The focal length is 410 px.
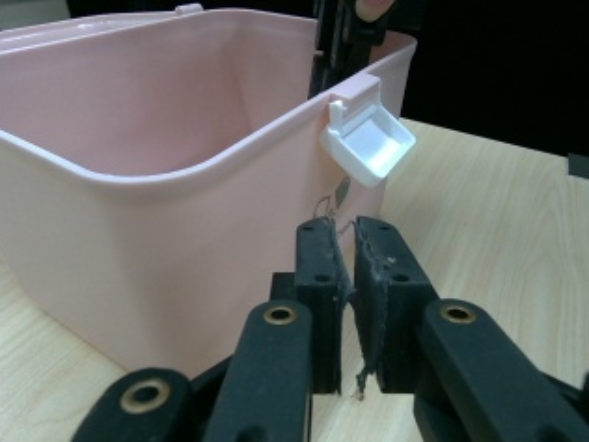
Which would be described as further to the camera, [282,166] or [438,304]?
[282,166]

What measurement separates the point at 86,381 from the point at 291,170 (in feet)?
0.480

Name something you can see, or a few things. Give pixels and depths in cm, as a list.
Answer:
- latch (369,144): 17.6 cm
- box wall (101,250): 13.1 cm

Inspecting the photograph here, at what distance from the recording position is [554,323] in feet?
0.759

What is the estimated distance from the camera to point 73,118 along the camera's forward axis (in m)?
0.236

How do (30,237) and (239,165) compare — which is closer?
(239,165)

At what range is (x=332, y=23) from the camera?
0.224m

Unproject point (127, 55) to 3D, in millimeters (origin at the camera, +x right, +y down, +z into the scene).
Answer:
(-102, -102, 251)

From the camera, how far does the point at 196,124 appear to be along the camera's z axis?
0.320 metres

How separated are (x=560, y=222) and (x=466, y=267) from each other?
4.23 inches

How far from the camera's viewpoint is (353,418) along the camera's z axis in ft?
0.608

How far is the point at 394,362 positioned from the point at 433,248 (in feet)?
0.726

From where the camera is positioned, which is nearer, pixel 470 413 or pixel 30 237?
pixel 470 413

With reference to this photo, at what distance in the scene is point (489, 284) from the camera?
0.842 ft

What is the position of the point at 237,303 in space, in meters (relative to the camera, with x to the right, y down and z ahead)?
(-0.022, 0.032, 0.159)

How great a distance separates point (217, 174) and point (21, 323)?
0.183 metres

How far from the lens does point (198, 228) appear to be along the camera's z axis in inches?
4.85

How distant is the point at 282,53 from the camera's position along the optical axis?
11.93 inches
